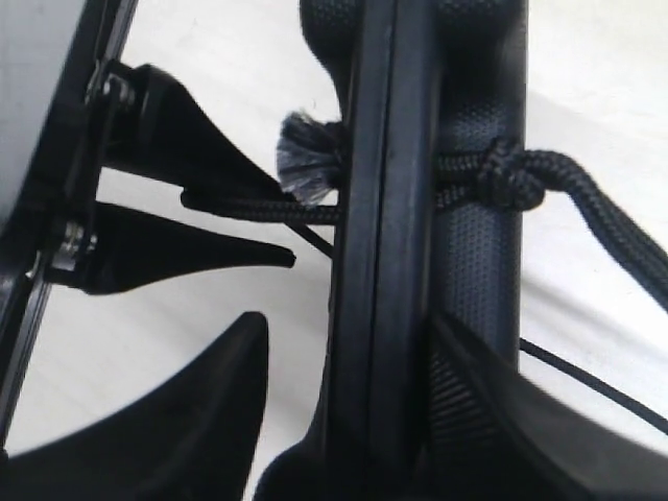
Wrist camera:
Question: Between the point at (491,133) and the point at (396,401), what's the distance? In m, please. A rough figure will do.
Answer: 0.07 m.

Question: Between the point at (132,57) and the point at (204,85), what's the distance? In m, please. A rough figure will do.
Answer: 0.06 m.

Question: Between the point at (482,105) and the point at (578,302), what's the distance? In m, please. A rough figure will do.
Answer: 0.20 m.

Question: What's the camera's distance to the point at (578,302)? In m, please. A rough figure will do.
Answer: 0.28 m.

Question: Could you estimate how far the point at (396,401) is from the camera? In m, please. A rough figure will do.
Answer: 0.10 m.

